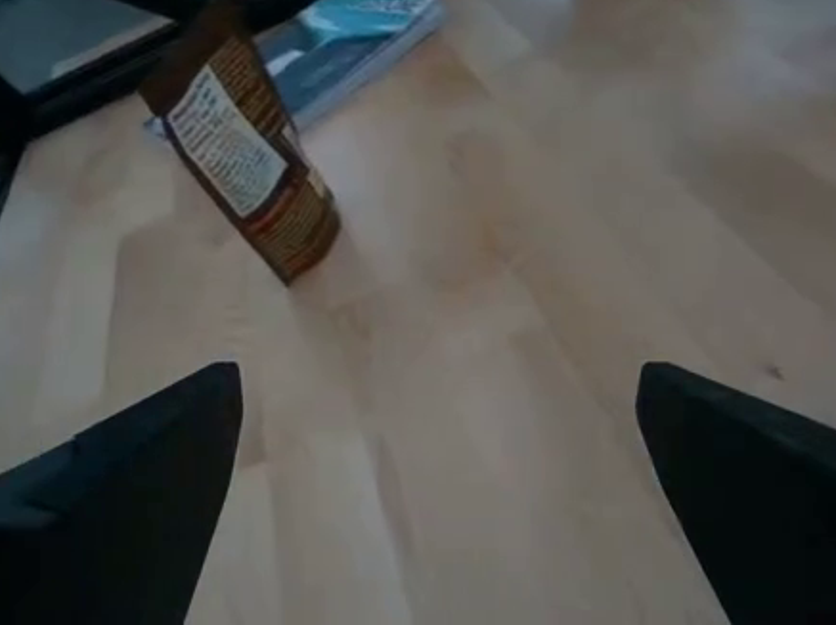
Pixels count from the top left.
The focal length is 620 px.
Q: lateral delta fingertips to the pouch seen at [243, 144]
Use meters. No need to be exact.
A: About 0.08 m left.
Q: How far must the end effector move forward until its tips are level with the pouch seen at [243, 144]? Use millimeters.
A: 198 mm.
